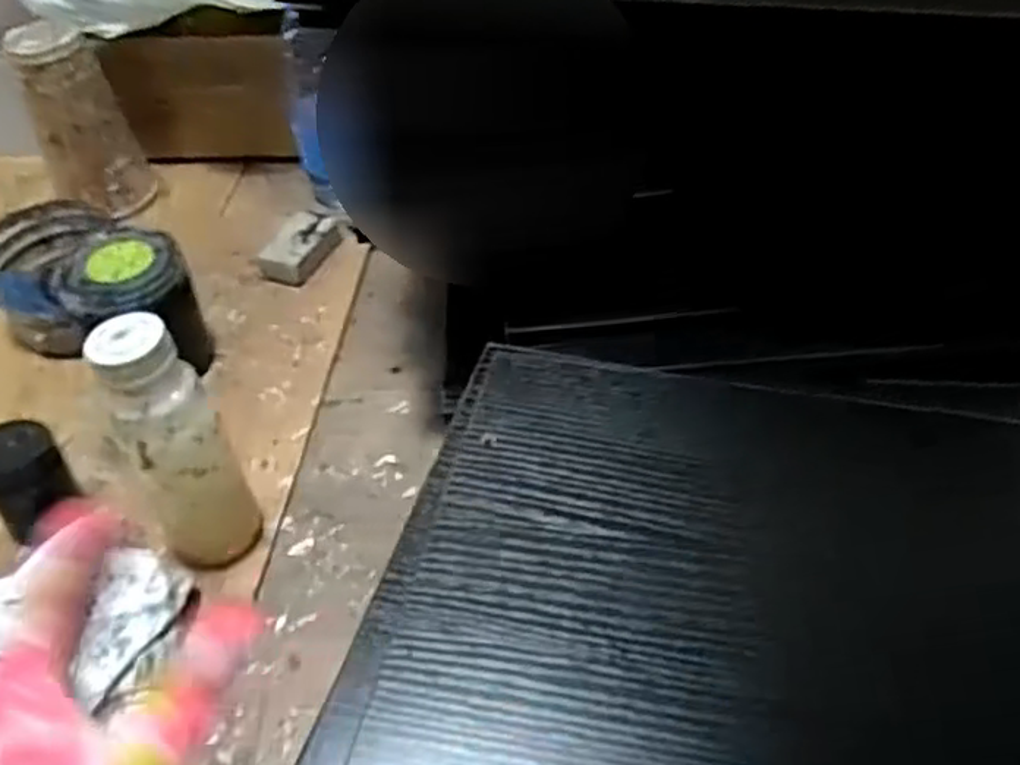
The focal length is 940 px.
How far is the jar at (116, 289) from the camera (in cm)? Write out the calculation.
Endpoints: (48, 281), (213, 343)
Real span ≈ 12.8 cm
Span in pixels = sqrt((213 - 48)^2 + (343 - 281)^2) = 176 px
Depth = focal length * real span / span in pixels = 940 * 12.8 / 176 = 68.4 cm
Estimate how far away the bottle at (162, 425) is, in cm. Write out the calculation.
Endpoints: (118, 314), (225, 566)
Real span ≈ 15.7 cm
Span in pixels = sqrt((225 - 118)^2 + (566 - 314)^2) = 274 px
Depth = focal length * real span / span in pixels = 940 * 15.7 / 274 = 53.9 cm
